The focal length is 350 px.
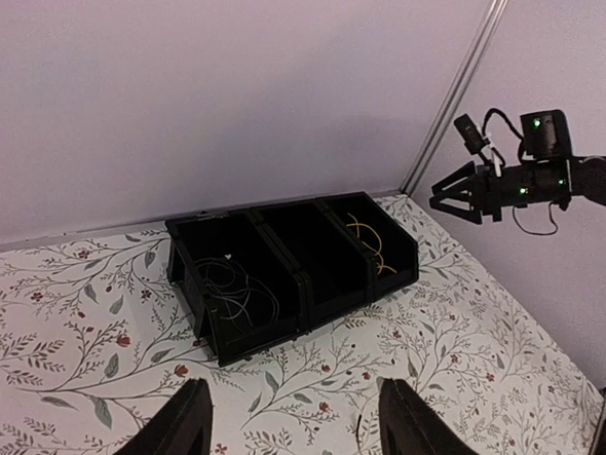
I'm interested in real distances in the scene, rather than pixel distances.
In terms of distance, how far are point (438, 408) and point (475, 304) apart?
26.6cm

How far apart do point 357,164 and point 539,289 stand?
50.6cm

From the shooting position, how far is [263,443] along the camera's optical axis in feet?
1.024

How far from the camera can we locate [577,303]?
58.9cm

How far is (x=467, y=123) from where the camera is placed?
417 millimetres

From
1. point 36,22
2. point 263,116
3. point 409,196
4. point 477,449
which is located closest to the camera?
point 36,22

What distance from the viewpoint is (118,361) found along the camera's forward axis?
12.76 inches

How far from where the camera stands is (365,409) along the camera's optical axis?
0.379 metres

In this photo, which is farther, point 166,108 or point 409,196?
point 409,196

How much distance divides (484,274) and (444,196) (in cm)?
35.3

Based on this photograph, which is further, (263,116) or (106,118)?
(263,116)

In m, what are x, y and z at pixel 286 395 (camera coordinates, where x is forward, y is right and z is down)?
(0.364, -0.018, 0.190)

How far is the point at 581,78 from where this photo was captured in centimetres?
51.4

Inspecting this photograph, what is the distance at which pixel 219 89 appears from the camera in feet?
1.462

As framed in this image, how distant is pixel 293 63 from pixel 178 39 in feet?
0.592

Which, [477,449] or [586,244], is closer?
[477,449]

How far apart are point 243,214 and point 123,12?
0.975ft

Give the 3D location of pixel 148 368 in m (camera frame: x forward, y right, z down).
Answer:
(0.332, -0.165, 0.153)

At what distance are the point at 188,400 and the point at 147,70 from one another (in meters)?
0.405

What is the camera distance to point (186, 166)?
1.645 feet

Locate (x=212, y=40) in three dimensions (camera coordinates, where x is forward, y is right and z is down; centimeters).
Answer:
(38.9, -11.4, -23.6)

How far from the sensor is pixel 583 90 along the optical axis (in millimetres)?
517

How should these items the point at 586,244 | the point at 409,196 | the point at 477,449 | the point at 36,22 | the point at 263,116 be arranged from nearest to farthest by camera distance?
the point at 36,22 < the point at 477,449 < the point at 263,116 < the point at 586,244 < the point at 409,196
